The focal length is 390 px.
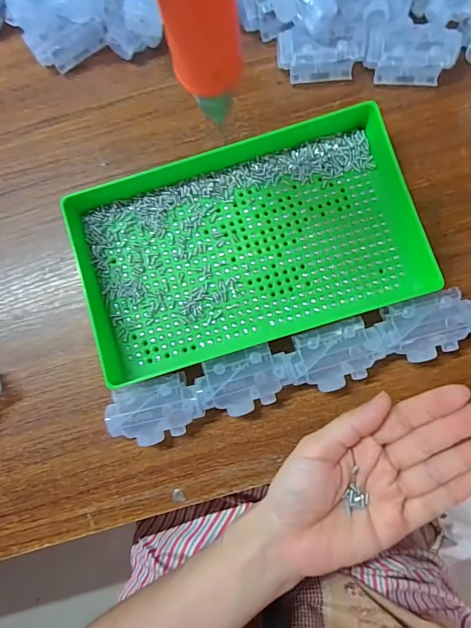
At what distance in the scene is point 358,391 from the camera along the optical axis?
11.86 inches

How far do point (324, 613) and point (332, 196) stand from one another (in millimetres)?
357

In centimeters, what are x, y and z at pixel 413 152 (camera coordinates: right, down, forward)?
(14.6, -13.3, 32.0)

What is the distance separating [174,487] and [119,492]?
4.3 centimetres

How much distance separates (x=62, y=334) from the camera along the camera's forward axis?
31.2 cm

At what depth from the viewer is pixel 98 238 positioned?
1.005 feet

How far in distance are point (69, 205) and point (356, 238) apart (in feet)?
0.710

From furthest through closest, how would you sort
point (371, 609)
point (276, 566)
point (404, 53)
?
point (371, 609) → point (404, 53) → point (276, 566)

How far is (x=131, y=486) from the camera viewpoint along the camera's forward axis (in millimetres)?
300

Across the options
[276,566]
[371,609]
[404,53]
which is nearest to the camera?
[276,566]

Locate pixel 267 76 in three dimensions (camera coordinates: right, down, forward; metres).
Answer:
(0.028, -0.203, 0.334)

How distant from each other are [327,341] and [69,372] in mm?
203

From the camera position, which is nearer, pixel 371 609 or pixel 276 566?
pixel 276 566

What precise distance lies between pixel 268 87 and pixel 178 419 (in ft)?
0.930

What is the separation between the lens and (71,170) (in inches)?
12.97

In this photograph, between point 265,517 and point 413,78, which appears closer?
point 265,517

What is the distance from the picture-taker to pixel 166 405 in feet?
0.911

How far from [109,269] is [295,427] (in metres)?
0.190

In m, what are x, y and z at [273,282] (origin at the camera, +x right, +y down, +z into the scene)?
(0.030, -0.024, 0.301)

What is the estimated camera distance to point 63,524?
294mm

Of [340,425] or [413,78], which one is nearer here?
[340,425]

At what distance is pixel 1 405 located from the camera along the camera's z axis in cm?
30.9

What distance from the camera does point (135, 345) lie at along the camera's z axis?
0.986ft
